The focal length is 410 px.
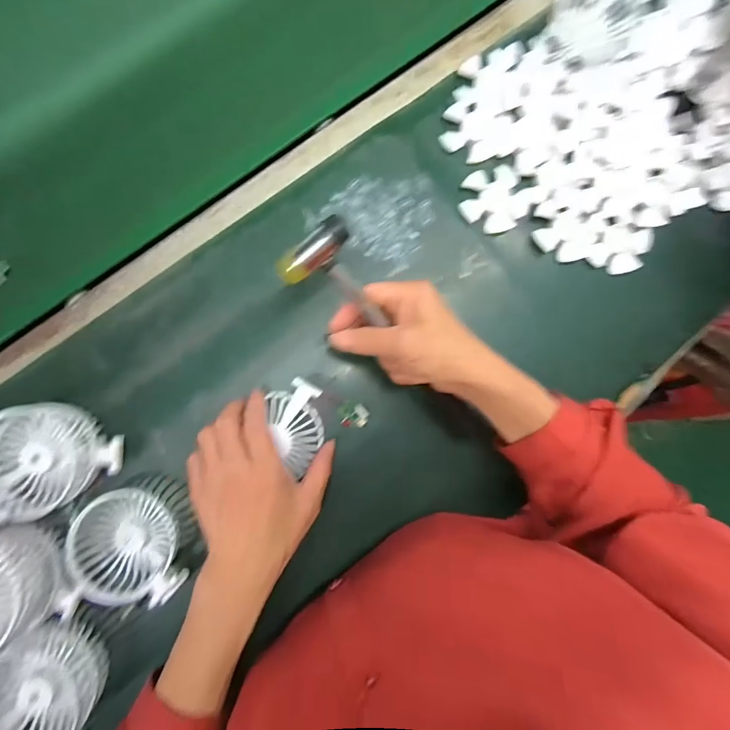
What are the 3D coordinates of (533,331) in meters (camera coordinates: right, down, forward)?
(0.186, -0.038, 0.458)

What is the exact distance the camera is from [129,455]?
1.295 ft

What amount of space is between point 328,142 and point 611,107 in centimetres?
31.1

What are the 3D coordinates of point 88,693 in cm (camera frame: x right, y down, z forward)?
(-22.6, 26.6, 33.7)

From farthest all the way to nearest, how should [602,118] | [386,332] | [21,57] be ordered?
1. [21,57]
2. [602,118]
3. [386,332]

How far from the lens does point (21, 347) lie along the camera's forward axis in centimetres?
39.1

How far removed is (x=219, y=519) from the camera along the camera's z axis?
324 millimetres

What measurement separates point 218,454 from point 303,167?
29.8 cm

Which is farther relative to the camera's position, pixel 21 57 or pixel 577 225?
pixel 21 57

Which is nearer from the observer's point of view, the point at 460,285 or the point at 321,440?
the point at 321,440

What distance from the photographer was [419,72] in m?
0.443

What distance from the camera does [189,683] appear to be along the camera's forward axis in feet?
1.008

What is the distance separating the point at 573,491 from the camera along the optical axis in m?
0.339

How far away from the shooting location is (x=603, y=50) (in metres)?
0.449

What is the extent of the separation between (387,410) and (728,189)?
44.9 cm

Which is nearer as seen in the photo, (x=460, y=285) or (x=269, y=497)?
(x=269, y=497)

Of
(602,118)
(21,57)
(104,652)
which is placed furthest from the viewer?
(21,57)

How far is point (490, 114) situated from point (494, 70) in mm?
52

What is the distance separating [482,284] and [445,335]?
0.556 ft

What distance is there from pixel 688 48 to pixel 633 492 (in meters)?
0.491

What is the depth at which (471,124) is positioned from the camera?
435 millimetres

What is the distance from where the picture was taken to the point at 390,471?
46.6 cm

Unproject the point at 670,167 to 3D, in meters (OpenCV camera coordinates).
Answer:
(0.342, -0.223, 0.456)
